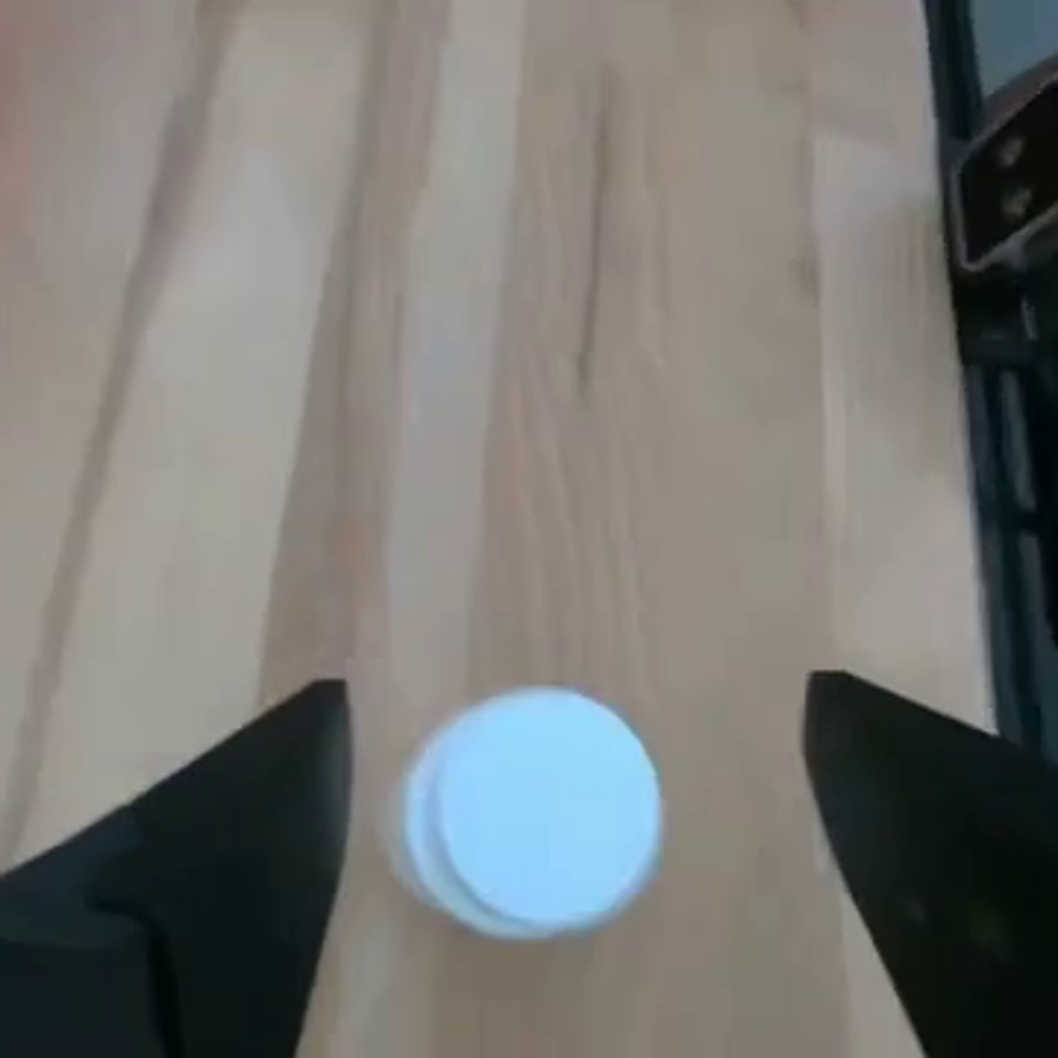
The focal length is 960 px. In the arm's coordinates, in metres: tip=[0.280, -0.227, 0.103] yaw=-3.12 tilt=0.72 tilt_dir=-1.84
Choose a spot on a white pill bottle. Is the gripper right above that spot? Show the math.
White pill bottle: at (536, 815)
Spot straight below the gripper: (470, 753)
Offset right in the picture ≈ 0.011 m
Offset up in the picture ≈ -0.009 m
Picture right, in the arm's axes = (cos(yaw), sin(yaw)) = (cos(-3.12), sin(-3.12)) = (-1.000, -0.022)
Picture up, in the arm's axes = (-sin(yaw), cos(yaw)) = (0.022, -1.000)
Move = offset right × picture right + offset up × picture up = 0.011 × (-1.000, -0.022) + (-0.009) × (0.022, -1.000) = (-0.011, 0.009) m
Goal = tip + move = (0.280, -0.227) + (-0.011, 0.009) = (0.269, -0.218) m
Length of the move = √((-0.011)² + 0.009²) = 0.014 m
Lined up (within 0.02 m)? 0.014 < 0.02, so yes
